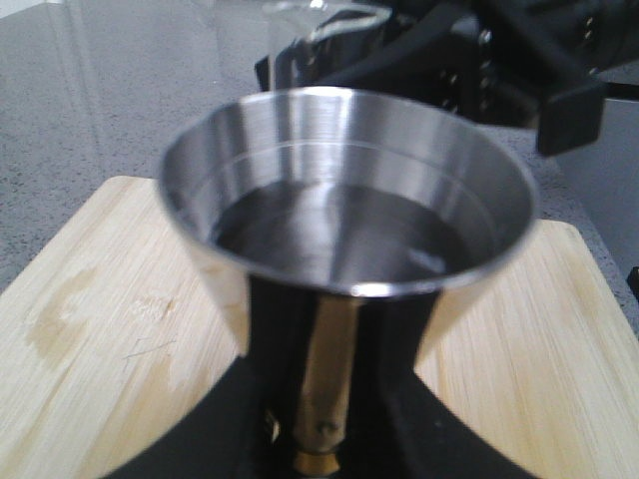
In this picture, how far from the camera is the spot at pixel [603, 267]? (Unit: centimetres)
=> 28.2 centimeters
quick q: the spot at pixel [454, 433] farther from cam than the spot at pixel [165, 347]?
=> No
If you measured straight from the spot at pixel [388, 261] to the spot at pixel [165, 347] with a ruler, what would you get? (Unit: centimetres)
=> 13.8 centimeters
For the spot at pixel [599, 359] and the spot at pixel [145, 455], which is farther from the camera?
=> The spot at pixel [599, 359]
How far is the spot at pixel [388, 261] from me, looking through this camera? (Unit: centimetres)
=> 8.7 centimeters
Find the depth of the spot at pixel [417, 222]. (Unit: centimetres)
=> 8.6 centimeters
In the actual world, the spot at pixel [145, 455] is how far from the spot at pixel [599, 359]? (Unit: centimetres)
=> 19.8 centimeters
